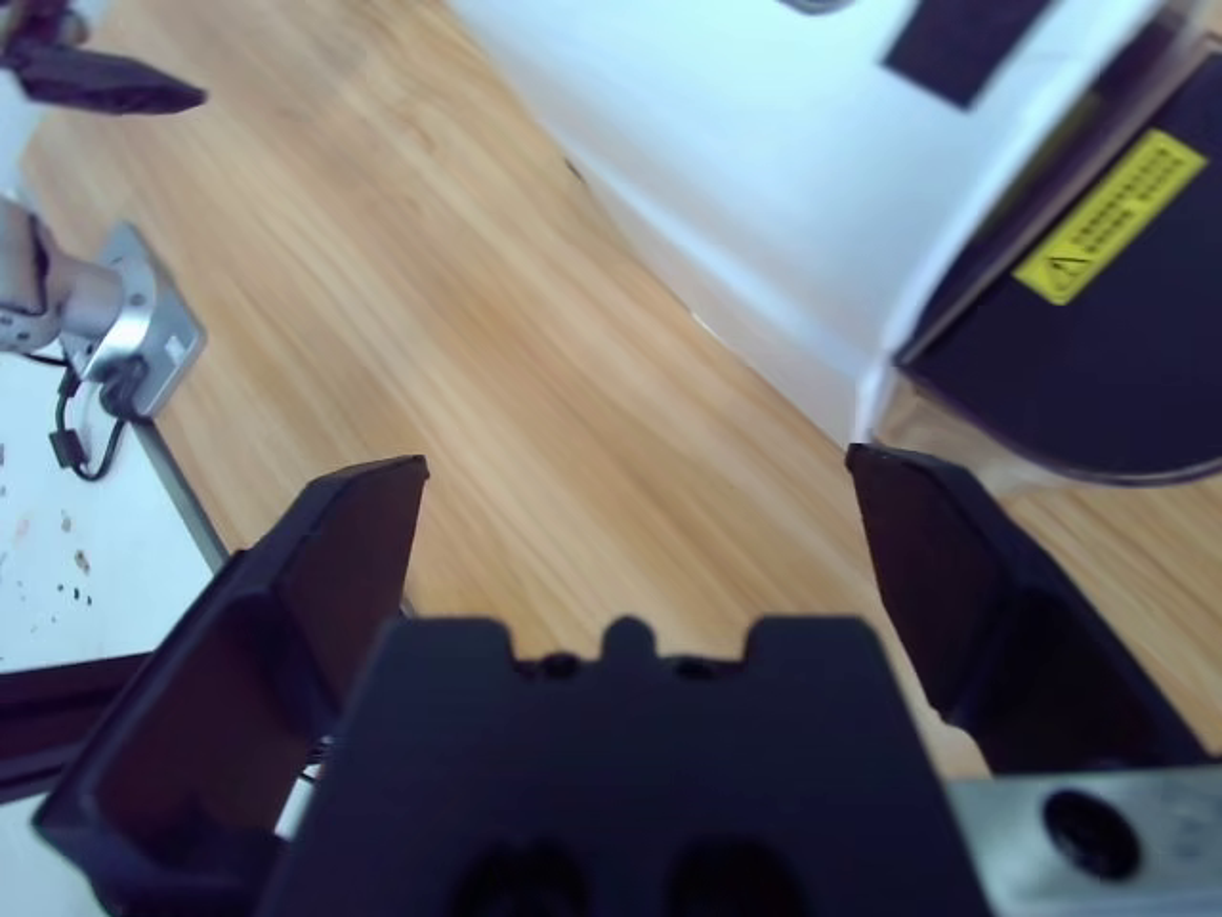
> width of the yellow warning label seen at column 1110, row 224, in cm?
1.4 centimeters.
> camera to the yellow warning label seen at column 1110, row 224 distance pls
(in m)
0.128 meters.
